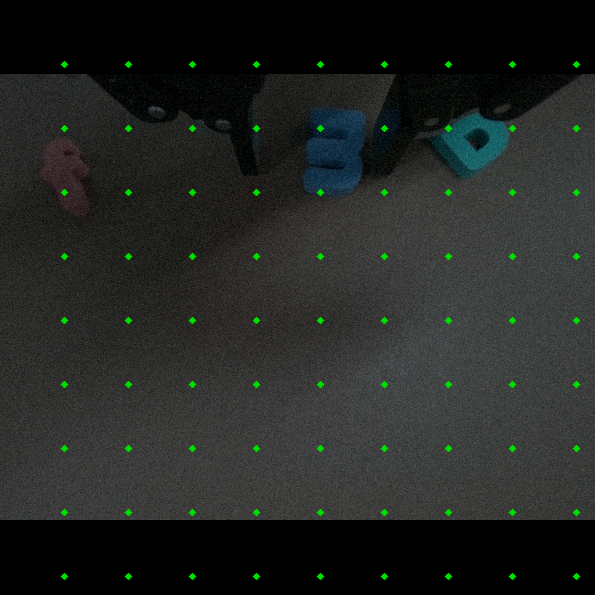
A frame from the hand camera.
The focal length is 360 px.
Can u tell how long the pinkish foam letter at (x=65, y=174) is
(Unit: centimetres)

3.1 centimetres.

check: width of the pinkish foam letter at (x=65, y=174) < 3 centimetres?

Yep.

